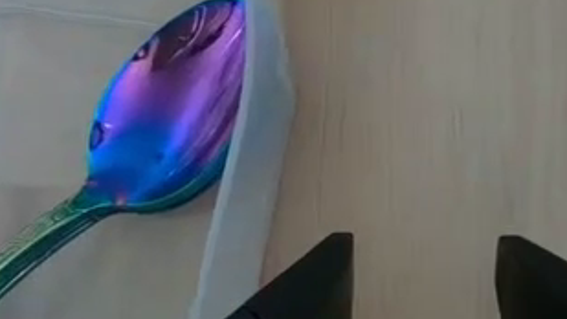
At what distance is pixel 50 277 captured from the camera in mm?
188

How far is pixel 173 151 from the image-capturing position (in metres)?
0.17

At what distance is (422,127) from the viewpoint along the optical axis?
6.87 inches

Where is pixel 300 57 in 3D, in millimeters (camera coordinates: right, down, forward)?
(6, -32, 188)

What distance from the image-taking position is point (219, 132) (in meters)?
0.17

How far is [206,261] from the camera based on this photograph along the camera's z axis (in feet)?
0.58

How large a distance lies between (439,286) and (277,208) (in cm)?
5.2

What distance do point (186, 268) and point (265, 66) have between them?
0.207ft

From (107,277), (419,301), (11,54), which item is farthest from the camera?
(11,54)

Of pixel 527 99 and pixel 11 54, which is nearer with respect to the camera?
pixel 527 99

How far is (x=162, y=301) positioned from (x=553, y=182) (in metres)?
0.12

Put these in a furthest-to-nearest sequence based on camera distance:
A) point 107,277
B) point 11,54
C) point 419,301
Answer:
1. point 11,54
2. point 107,277
3. point 419,301

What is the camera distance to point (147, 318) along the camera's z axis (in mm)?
179

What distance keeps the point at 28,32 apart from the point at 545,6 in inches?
6.62

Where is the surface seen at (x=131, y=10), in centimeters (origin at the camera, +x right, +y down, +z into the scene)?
(-4.9, -4.9, 20.5)

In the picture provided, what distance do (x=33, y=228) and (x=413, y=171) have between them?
0.343ft

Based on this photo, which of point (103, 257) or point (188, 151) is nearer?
point (188, 151)

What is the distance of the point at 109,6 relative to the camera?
0.21 meters

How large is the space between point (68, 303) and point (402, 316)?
9.8 cm

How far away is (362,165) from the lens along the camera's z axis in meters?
0.18

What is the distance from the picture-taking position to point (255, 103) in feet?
0.57

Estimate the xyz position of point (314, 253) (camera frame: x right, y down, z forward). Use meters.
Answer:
(0.005, 0.015, 0.095)

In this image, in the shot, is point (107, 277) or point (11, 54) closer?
point (107, 277)
